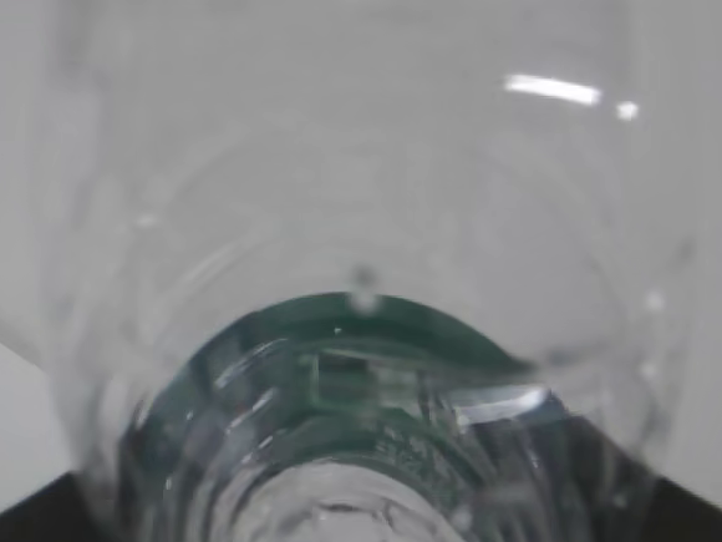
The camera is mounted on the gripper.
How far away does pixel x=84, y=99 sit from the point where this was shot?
It's roughly 39.3 cm from the lens.
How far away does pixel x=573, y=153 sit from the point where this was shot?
It's roughly 38.6 cm from the lens.
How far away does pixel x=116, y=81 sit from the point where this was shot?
It's roughly 38.6 cm from the lens.
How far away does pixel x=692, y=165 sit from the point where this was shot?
It's roughly 38.8 cm from the lens.
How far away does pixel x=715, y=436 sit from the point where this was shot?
It's roughly 43.6 cm from the lens.
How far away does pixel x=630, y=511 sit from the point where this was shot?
It's roughly 7.3 cm from the lens.
